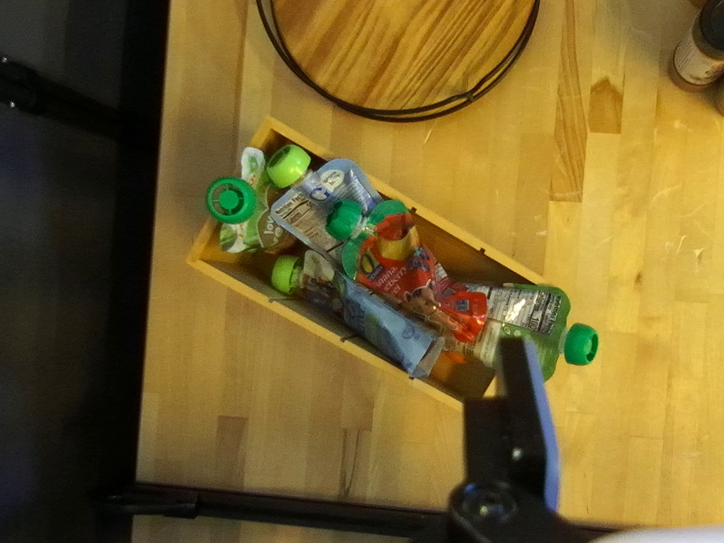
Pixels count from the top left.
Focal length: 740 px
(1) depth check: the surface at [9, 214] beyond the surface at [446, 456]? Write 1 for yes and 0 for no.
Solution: 1
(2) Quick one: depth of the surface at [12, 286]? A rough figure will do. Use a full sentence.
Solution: Measured from the camera, the surface at [12, 286] is 759 mm away.
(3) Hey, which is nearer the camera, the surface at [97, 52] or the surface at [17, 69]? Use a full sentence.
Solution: Depth-wise, of the surface at [97, 52] and the surface at [17, 69], the nearer is the surface at [17, 69].
